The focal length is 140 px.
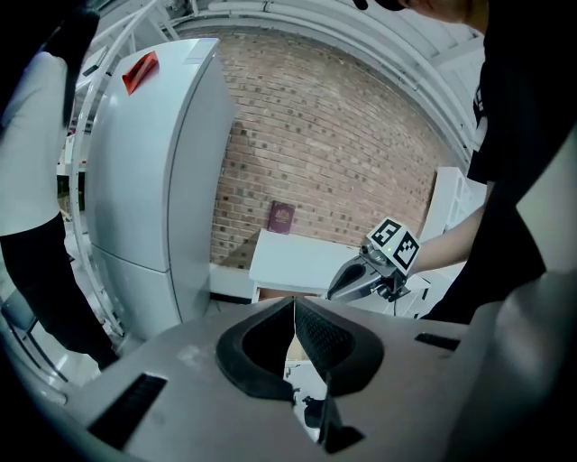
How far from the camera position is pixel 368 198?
108.7cm

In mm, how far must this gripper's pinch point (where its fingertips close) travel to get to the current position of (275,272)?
439

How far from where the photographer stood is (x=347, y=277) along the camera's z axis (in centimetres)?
26.8

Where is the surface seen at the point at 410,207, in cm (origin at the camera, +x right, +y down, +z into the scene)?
(129.8, -26.2, 120.1)

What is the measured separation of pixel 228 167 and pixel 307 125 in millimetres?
642

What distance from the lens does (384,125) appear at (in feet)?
3.000

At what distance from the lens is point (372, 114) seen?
87.0 centimetres

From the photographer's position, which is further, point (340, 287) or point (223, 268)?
point (223, 268)

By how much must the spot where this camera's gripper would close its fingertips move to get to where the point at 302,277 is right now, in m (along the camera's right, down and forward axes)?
(0.037, 0.140, 0.438)

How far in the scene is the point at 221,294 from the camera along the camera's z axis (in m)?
1.076

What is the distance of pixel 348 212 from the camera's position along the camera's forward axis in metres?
1.095

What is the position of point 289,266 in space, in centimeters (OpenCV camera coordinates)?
(-0.8, 16.1, 60.4)

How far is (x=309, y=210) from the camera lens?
1.036 metres

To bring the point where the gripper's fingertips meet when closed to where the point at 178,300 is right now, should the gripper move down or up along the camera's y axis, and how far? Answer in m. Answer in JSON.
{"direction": "down", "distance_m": 0.268}

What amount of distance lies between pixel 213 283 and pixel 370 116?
1.997 meters

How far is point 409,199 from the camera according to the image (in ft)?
3.852

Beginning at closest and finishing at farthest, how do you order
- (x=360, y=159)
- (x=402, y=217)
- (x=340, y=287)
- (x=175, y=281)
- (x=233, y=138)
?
(x=340, y=287), (x=175, y=281), (x=233, y=138), (x=360, y=159), (x=402, y=217)

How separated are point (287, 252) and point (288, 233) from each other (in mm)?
279

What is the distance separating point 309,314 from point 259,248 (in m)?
0.631

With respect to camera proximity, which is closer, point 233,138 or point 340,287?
point 340,287

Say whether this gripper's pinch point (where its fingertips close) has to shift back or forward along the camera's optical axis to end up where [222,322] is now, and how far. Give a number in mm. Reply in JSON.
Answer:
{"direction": "back", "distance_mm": 52}

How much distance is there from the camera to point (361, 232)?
1174mm

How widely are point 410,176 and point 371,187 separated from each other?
1.877 feet

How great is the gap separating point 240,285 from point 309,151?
1213 millimetres

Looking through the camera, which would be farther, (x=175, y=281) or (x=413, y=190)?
(x=413, y=190)

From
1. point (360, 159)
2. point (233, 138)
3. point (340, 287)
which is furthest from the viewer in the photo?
point (360, 159)

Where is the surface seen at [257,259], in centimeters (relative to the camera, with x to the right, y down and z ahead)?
(-14.8, 12.3, 57.3)
